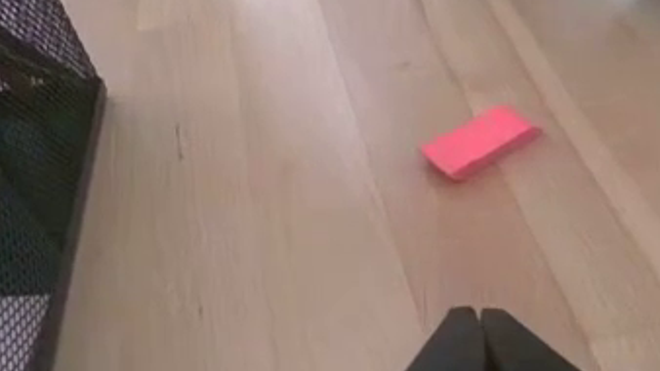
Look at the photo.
<question>Between the spot at [514, 295] and the pink eraser at [479, 143], what's the distance? Use centimetres.</question>
<answer>7.0</answer>
<question>If you stretched a string from the spot at [8, 332] straight to the spot at [389, 116], how long would it be? Use centimetres.</question>
<answer>16.0</answer>
<question>Guess how far the spot at [321, 14] is from the lens. Use centimetres.</question>
<answer>34.0</answer>
<question>Would the pink eraser at [479, 143] be farther from the viewpoint than the spot at [401, 71]? (yes/no)</question>
<answer>no</answer>
